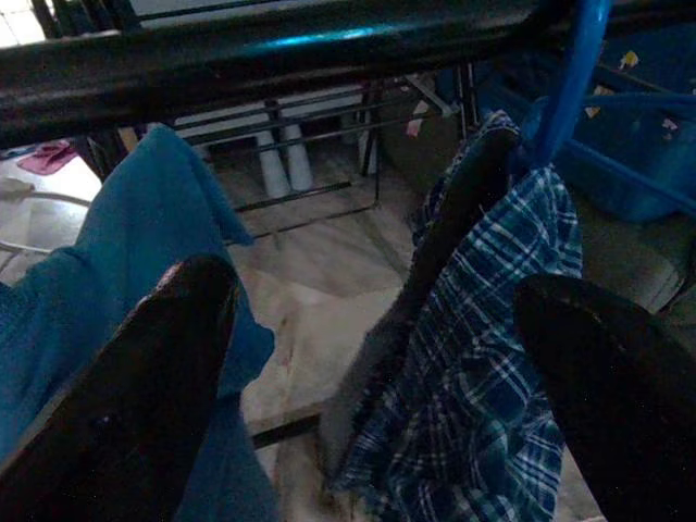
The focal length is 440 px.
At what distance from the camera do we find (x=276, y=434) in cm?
85.2

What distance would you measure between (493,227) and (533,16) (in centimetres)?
6.6

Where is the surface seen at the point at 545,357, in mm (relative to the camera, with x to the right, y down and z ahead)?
(39, 19, 88)

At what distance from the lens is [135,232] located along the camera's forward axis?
0.215 metres

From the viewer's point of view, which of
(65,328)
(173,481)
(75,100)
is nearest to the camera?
(173,481)

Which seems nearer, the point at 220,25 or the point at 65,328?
the point at 220,25

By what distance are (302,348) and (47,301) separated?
92.8cm

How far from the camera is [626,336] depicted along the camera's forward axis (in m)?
0.068

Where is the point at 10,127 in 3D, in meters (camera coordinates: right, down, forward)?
(-0.076, -0.030, 0.096)

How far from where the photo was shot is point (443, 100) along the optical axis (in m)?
0.783

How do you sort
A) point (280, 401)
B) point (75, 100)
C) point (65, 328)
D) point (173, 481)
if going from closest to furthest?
point (173, 481), point (75, 100), point (65, 328), point (280, 401)

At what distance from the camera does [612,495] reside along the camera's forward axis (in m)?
0.069

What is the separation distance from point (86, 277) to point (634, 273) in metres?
0.716

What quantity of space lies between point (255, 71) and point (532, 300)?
0.084 meters

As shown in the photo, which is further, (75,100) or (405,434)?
(405,434)

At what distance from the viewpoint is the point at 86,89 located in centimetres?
9.6

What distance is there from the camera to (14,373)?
0.136m

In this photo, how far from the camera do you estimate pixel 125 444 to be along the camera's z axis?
0.185 feet

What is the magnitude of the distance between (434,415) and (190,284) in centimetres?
11.7

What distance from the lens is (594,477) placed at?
0.242 ft

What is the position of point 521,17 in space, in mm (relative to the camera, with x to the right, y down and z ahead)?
(47, -67, 120)

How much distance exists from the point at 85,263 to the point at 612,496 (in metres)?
0.182

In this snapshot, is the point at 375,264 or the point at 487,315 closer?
the point at 487,315
